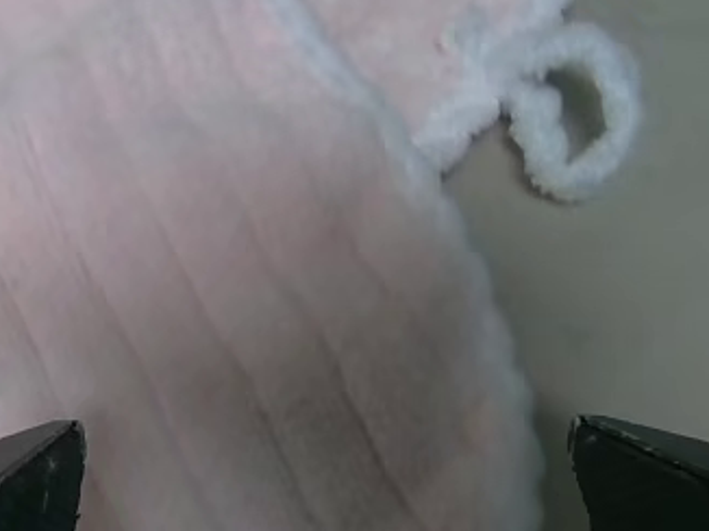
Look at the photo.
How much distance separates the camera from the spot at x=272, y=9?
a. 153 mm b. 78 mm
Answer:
a
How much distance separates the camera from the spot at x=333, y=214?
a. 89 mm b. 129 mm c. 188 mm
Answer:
b
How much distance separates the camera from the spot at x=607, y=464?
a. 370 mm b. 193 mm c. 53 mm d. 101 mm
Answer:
d
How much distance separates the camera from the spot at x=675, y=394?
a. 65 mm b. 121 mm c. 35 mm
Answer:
b
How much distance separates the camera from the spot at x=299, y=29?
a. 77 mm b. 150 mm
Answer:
b
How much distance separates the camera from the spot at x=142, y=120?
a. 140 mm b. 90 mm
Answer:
a
